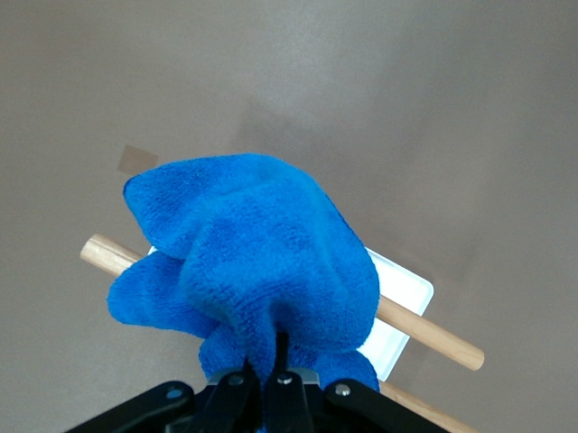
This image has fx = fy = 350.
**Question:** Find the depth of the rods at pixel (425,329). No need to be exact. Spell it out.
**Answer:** Nine inches

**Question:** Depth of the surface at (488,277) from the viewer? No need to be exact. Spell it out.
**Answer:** Thirteen inches

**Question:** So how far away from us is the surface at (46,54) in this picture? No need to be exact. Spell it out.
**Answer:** Twelve inches

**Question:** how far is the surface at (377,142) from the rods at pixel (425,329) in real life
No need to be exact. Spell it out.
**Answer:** Seven inches

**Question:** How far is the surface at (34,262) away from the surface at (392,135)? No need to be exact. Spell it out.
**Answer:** Thirteen inches

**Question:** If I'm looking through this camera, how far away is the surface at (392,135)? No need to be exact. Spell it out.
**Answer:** Twelve inches

